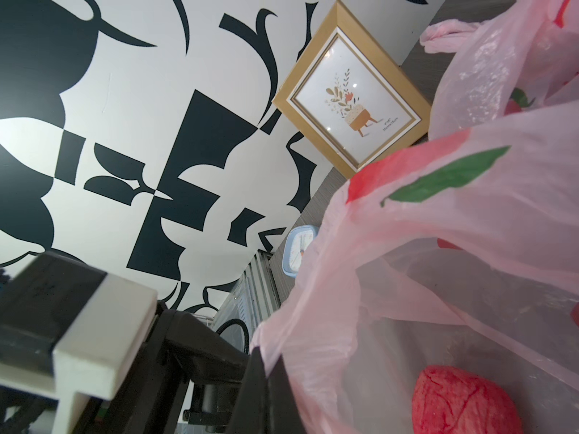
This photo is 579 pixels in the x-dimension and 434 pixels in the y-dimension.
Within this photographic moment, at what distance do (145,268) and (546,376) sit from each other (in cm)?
66.2

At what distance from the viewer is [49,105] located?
14.35 inches

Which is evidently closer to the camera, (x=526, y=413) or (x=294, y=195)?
(x=526, y=413)

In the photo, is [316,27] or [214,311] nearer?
[316,27]

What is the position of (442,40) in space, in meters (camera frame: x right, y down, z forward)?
(0.148, -0.161, 0.252)

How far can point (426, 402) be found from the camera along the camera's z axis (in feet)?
0.64

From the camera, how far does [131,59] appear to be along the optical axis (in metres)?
0.37

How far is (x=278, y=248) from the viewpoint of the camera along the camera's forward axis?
2.148 ft

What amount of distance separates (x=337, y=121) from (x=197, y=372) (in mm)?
337

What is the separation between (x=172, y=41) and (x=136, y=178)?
0.24 metres

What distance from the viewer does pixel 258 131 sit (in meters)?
0.49

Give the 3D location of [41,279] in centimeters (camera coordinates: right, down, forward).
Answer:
(-8.8, 2.1, 7.9)

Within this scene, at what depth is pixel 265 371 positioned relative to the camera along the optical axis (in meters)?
0.08

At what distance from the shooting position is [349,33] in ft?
1.00

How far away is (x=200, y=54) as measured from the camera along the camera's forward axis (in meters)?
0.40

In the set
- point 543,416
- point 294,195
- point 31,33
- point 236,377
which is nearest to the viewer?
point 236,377

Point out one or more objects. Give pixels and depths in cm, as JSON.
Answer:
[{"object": "apple", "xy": [463, 401], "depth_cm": 18.1}]

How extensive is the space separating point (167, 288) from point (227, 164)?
35.9cm
